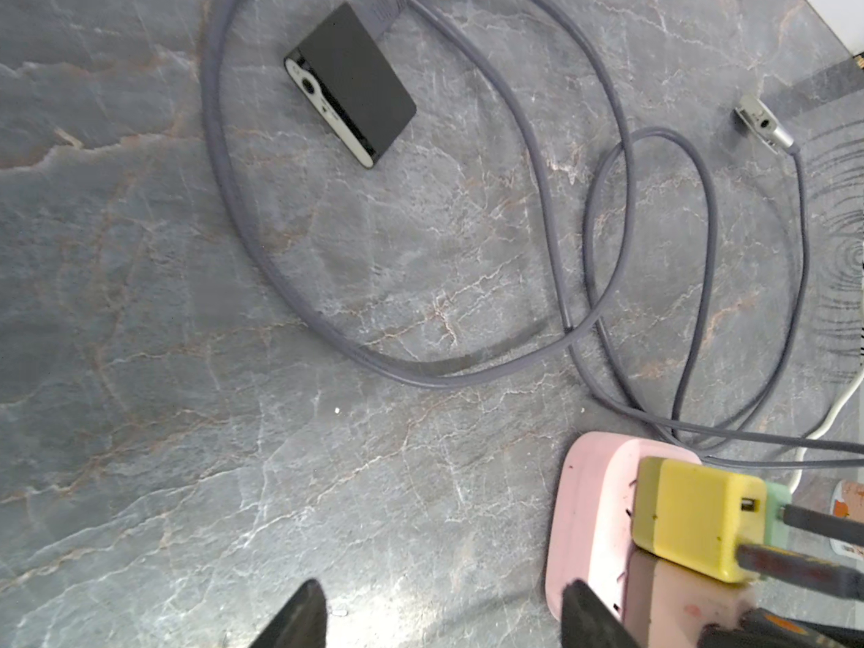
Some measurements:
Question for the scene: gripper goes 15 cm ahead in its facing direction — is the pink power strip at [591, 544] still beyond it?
Nope
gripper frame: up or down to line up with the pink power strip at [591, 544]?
Down
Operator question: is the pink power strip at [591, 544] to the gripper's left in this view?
Nope
